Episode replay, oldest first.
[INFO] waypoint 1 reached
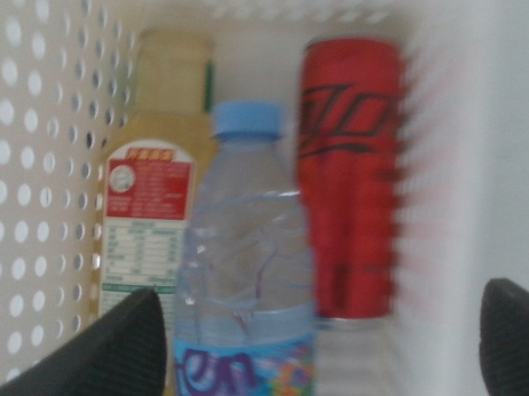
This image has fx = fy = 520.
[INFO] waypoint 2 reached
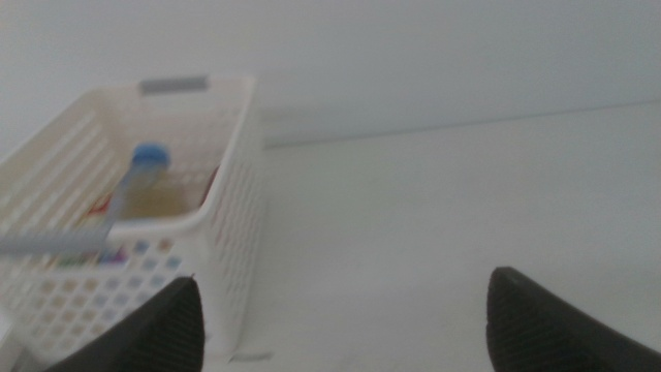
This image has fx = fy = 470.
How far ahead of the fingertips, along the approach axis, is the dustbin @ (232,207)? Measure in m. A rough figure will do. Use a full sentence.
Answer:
The approach depth from the fingertips to the dustbin @ (232,207) is about 0.23 metres.
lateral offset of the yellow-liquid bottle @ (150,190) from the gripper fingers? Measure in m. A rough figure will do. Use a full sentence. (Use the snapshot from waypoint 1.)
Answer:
Relative to the jaws, the side-to-side position of the yellow-liquid bottle @ (150,190) is 0.08 metres to the left.
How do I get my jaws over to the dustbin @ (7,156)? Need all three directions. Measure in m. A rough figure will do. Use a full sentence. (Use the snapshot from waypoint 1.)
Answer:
Relative to the jaws and in their own frame, the dustbin @ (7,156) is 0.12 metres to the left, 0.01 metres up and 0.09 metres forward.
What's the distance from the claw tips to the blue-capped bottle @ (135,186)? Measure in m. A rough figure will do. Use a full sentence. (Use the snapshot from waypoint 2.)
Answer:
Measured at the fingertips, my distance to the blue-capped bottle @ (135,186) is 0.39 metres.
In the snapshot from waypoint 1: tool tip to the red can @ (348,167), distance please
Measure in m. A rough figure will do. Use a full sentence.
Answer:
Measured from the fingertips, the red can @ (348,167) is 0.14 metres away.
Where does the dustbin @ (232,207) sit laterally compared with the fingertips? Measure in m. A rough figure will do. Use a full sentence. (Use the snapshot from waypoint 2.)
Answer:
Taken left-right from the claw, the dustbin @ (232,207) is located 0.08 metres to the left.
